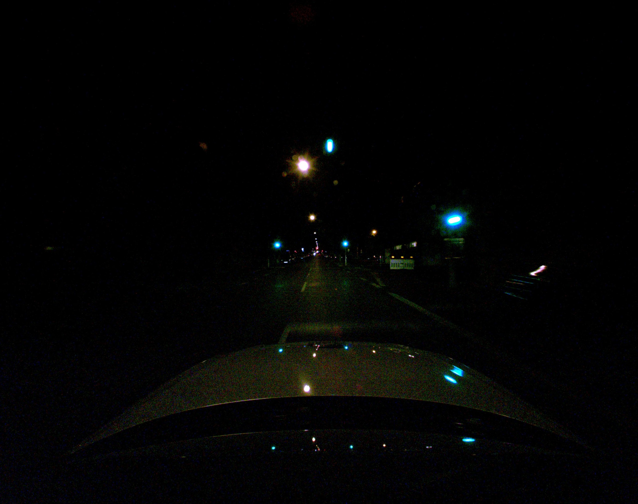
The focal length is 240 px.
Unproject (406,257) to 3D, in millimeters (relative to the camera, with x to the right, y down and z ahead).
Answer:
(9414, 808, 27166)

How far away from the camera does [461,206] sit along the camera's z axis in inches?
369

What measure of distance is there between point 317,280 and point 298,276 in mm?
3217

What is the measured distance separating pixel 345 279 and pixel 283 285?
13.1 ft

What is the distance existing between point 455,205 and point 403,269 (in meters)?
12.3

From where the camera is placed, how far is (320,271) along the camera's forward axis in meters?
21.8

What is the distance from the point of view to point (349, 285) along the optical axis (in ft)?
38.3

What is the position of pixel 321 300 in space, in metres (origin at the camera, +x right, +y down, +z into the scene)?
(-0.06, 1.61, 7.80)

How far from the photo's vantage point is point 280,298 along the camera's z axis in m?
8.30

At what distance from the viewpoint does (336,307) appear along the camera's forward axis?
6.78 m

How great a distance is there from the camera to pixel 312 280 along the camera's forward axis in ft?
46.2

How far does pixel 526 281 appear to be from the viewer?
313cm

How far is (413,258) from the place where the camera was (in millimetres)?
25102

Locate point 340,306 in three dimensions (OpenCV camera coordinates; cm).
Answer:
(48, 161, 694)

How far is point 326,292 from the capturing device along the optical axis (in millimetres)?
9410
